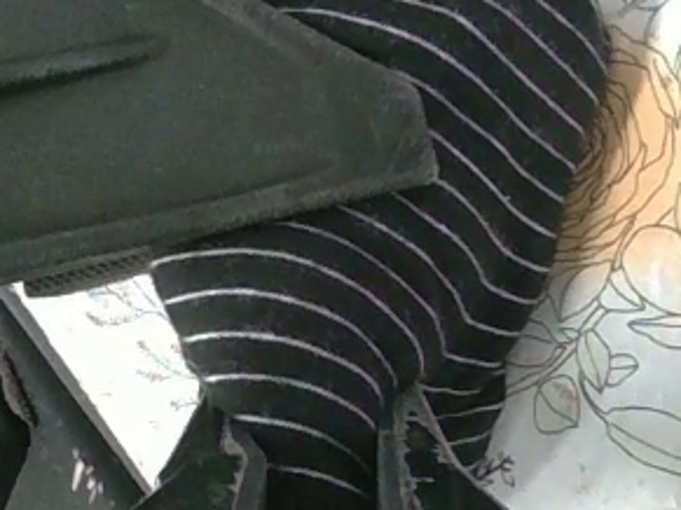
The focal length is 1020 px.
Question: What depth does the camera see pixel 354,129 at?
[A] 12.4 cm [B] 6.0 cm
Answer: [A]

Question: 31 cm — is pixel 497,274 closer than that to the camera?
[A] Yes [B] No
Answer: [A]

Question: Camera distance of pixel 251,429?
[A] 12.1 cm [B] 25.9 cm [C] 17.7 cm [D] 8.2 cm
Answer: [A]

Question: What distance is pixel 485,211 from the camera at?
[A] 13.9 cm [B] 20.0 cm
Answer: [A]

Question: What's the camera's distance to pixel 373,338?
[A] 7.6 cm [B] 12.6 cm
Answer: [B]

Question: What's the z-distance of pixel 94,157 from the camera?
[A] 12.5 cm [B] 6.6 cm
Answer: [A]

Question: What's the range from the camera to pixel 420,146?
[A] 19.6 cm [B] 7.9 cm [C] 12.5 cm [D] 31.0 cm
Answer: [C]

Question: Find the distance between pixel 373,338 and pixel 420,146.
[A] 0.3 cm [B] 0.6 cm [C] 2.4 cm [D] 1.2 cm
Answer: [C]

